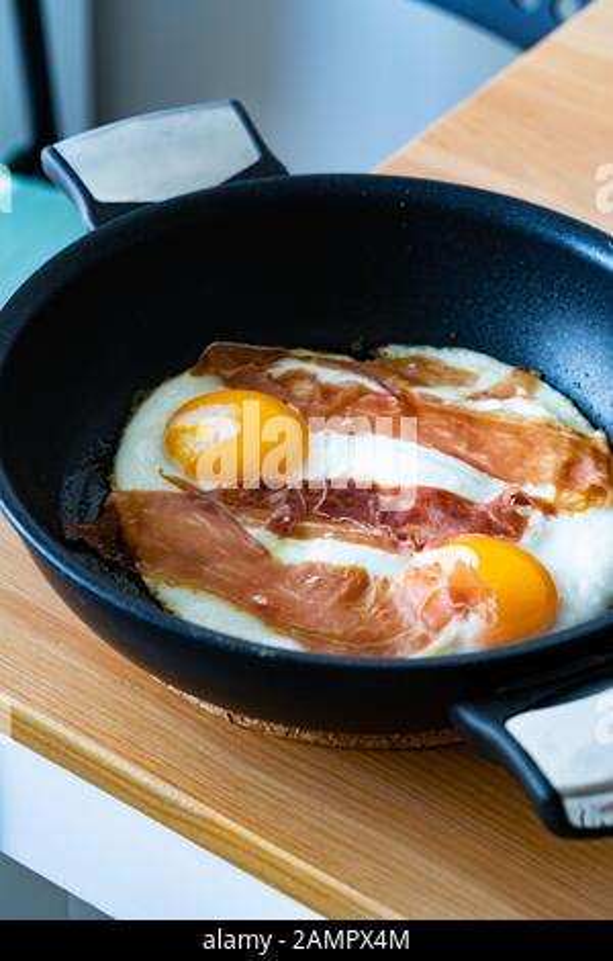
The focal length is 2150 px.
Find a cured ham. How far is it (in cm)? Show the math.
Position in the image: (276, 585)
Endpoints: (76, 528), (485, 614)
Apparent size = sqrt((485 - 76)^2 + (614 - 528)^2) = 418 px
Real size ≈ 12.1 cm
Depth = focal length * real size / apparent size = 2150 * 12.1 / 418 = 62.2 cm
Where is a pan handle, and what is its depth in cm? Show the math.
Position in the image: (158, 158)
Endpoints: (50, 178), (262, 140)
Apparent size = sqrt((262 - 50)^2 + (178 - 140)^2) = 215 px
Real size ≈ 7.2 cm
Depth = focal length * real size / apparent size = 2150 * 7.2 / 215 = 72.0 cm
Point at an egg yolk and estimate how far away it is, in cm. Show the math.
Position in the image: (238, 440)
Endpoints: (166, 434), (305, 444)
Apparent size = sqrt((305 - 166)^2 + (444 - 434)^2) = 139 px
Real size ≈ 4.3 cm
Depth = focal length * real size / apparent size = 2150 * 4.3 / 139 = 66.5 cm
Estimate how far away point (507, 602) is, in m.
0.606
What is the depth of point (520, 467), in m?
0.669
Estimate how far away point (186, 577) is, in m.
0.626
